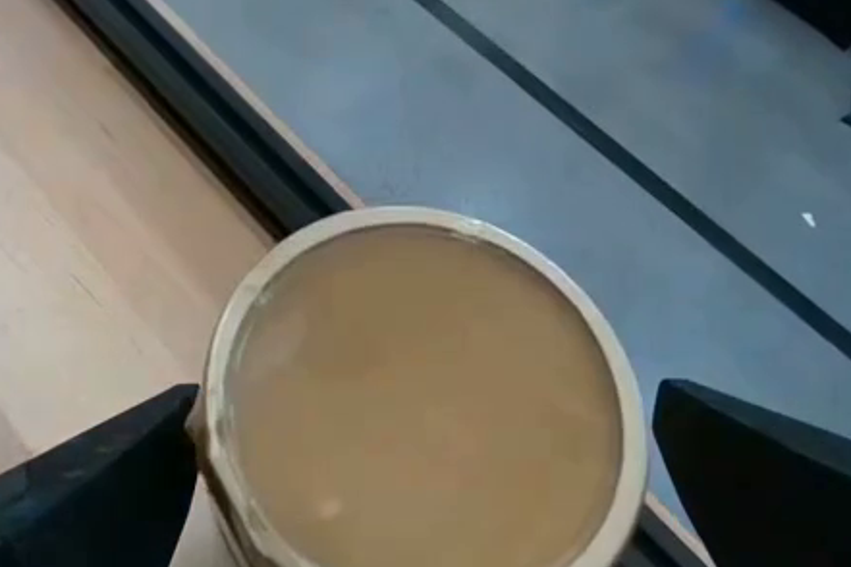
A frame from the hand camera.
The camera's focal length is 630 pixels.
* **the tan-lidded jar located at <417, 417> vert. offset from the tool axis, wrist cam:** 1.2cm up.
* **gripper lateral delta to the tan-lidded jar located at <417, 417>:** 0.3cm left.
